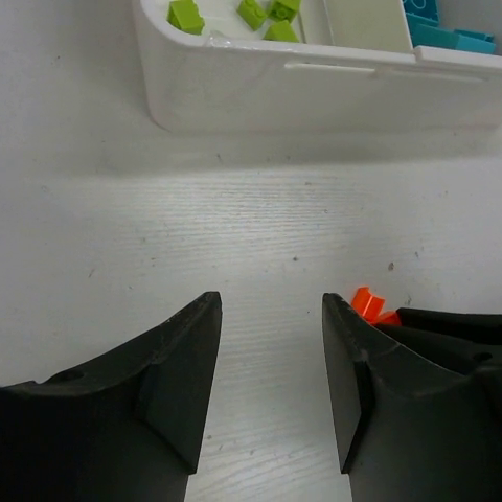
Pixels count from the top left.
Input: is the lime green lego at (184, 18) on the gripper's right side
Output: No
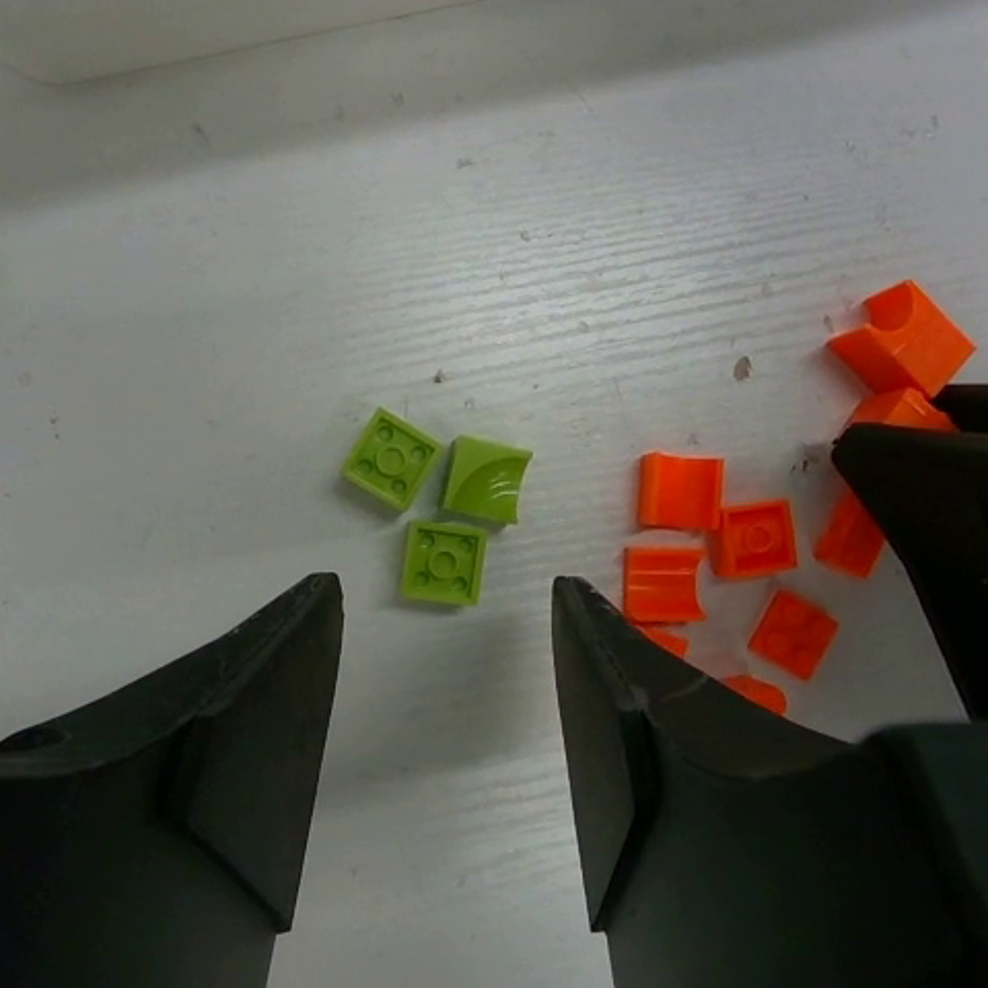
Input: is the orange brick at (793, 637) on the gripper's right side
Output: Yes
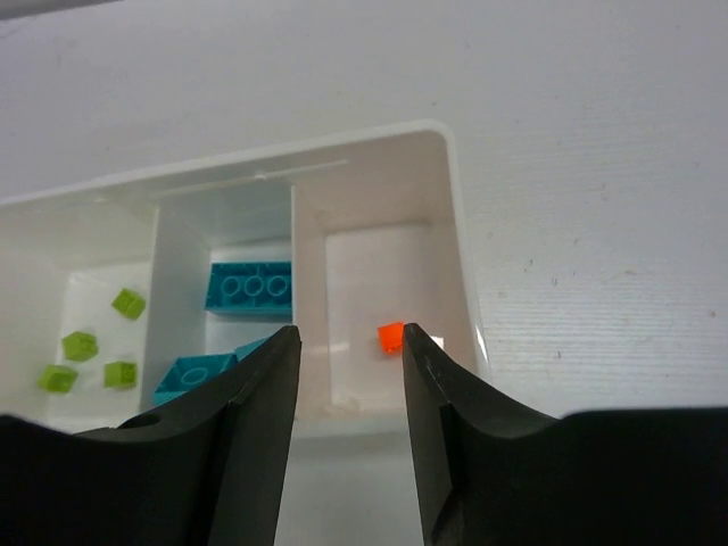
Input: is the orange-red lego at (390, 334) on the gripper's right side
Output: Yes
